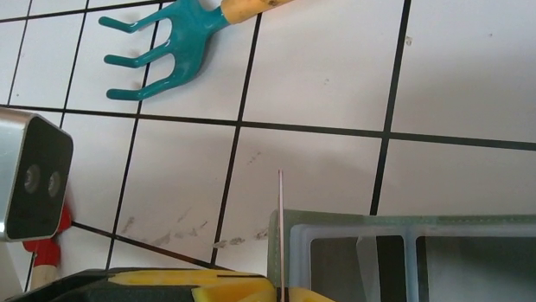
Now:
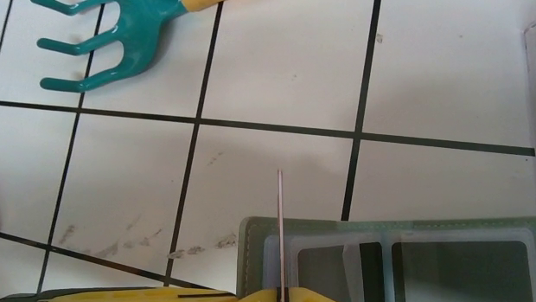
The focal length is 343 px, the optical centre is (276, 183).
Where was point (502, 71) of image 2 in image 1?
[534, 68]
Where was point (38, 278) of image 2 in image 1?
[106, 261]
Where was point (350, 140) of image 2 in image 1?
[379, 140]
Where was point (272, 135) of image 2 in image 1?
[306, 136]
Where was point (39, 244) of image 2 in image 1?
[106, 233]
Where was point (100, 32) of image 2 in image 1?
[155, 46]
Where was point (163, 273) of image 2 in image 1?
[209, 261]
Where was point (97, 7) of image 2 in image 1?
[152, 24]
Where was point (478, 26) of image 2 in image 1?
[510, 23]
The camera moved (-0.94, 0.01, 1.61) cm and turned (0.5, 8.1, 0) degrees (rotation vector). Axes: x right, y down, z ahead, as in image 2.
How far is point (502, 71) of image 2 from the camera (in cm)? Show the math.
Match in image 1: (534, 68)
Lens distortion: small
With the camera's turn undone = (534, 68) rotated by (-0.5, -8.1, 0) degrees = (464, 81)
Disparity in x = 464 − 502 = -38 px
Pixels from centre = 464 − 276 = 188 px
Depth = (focal length × move right − pixels from centre × move ahead) / disparity = (343 × (-0.94) − 188 × 1.61) / (-38) = (-322.42 − 302.68) / (-38) = -625.1 / (-38) = 16.4 cm
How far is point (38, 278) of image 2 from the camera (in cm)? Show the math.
Match in image 1: (106, 261)
Lens distortion: small
With the camera's turn undone = (106, 261) rotated by (-0.5, -8.1, 0) degrees = (40, 271)
Disparity in y = 271 − 278 = -7 px, too small to triangulate
Depth by eye ≈ 23.8 cm
